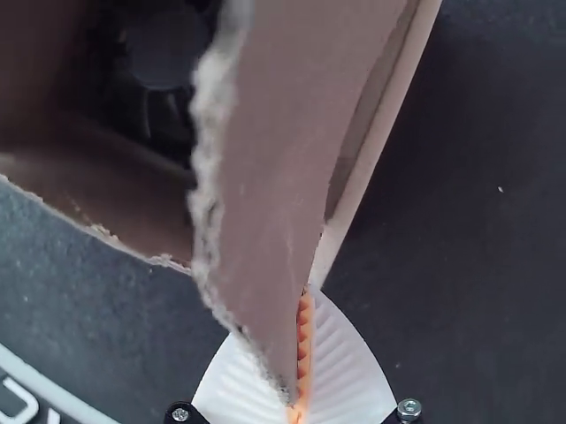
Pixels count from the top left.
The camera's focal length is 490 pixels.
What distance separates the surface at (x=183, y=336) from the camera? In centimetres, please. 26.1 cm
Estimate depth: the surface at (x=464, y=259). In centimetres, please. 21.9 cm
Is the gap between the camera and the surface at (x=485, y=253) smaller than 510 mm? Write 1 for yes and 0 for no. 1
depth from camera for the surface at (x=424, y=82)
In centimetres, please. 20.5 cm
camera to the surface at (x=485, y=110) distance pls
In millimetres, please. 202 mm
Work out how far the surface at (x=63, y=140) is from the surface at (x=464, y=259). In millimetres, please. 205 mm
